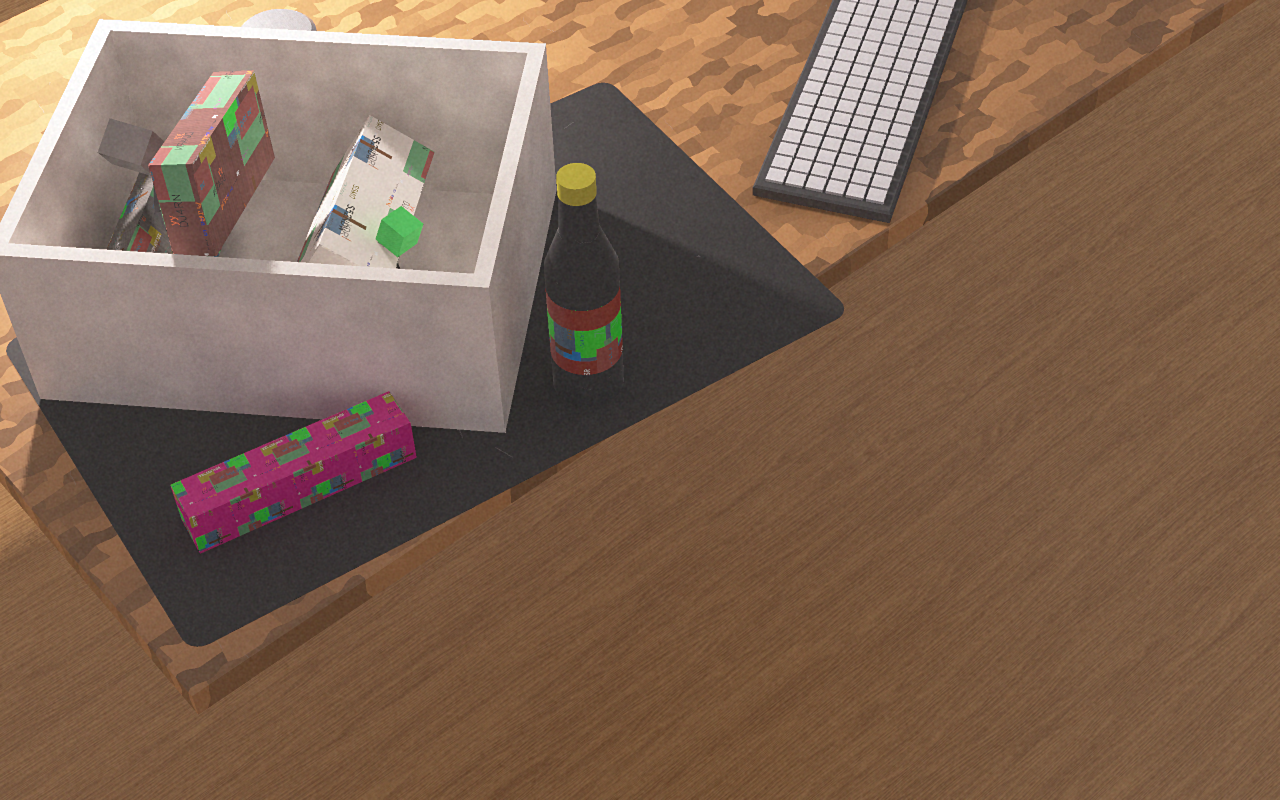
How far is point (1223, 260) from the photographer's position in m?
2.888

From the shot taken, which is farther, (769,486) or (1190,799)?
(769,486)

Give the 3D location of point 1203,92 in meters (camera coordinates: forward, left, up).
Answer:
(3.149, -0.926, 0.505)

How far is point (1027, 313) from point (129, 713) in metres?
1.383

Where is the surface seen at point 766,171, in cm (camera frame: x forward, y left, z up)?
(178.0, -11.7, 21.2)

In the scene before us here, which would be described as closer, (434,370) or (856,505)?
(434,370)

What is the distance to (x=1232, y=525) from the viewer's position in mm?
2555

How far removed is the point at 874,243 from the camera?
1.744 meters

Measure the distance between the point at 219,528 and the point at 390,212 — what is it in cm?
30.4

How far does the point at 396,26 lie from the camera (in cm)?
196.0

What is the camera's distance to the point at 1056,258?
9.510 ft

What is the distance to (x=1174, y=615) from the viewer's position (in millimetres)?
2460

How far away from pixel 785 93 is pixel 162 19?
64.9 cm

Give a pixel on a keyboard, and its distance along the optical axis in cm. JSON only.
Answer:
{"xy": [860, 106], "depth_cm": 183.4}

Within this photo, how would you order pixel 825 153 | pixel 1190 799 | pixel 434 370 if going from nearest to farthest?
pixel 434 370 → pixel 825 153 → pixel 1190 799

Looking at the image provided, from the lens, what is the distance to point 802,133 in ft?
5.941

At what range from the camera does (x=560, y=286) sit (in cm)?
150.9

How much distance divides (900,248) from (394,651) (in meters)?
1.016

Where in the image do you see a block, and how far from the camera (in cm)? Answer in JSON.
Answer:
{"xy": [129, 146], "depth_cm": 161.8}
